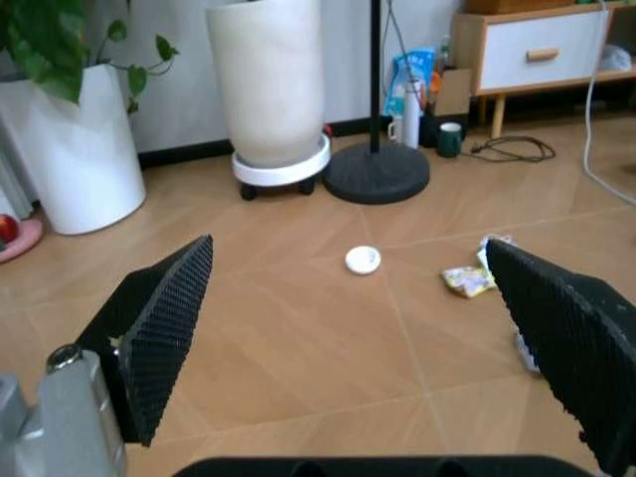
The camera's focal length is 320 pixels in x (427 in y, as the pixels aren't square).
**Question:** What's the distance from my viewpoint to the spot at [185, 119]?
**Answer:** 61.6 inches

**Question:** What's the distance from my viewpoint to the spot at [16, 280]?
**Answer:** 39.3 inches

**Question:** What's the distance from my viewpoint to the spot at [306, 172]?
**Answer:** 46.1 inches

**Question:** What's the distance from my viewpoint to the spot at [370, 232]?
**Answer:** 39.5 inches

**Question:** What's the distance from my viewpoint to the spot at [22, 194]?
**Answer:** 50.6 inches

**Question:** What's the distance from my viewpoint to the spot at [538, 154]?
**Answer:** 50.7 inches

